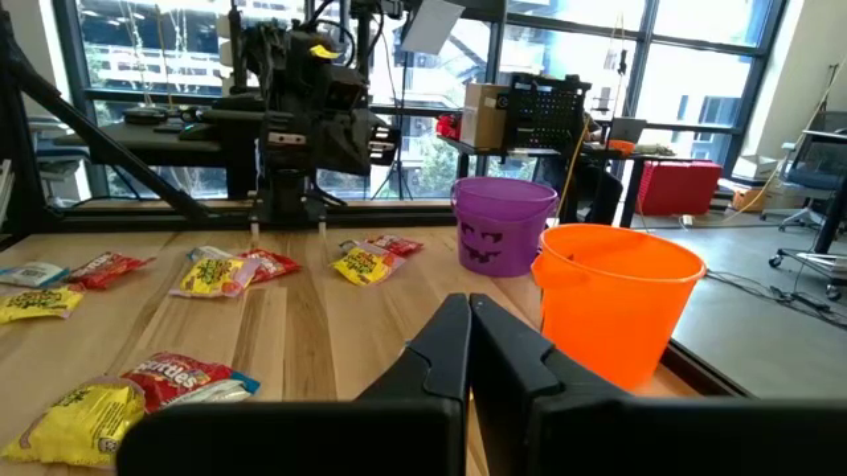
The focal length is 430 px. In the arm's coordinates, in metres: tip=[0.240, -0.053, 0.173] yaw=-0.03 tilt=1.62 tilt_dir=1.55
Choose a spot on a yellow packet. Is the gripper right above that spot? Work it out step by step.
Yellow packet: at (74, 435)
Going straight down, the gripper lands: below the image
Gap right in the image ~ -0.224 m
Gap up in the image ~ 0.119 m
Image right, in the arm's axes = (cos(yaw), sin(yaw)) = (cos(-0.03), sin(-0.03)) = (1.000, -0.030)
Image up, in the arm's axes = (-sin(yaw), cos(yaw)) = (0.030, 1.000)
Move = gap right * image right + gap up * image up = -0.224 * (1.000, -0.030) + 0.119 * (0.030, 1.000) = (-0.220, 0.126) m
New position = tip + move = (0.240, -0.053) + (-0.220, 0.126) = (0.020, 0.073) m
Length of the move = sqrt((-0.220)**2 + 0.126**2) = 0.254 m
Lined up (within 0.02 m)? 0.254 >= 0.02, so no
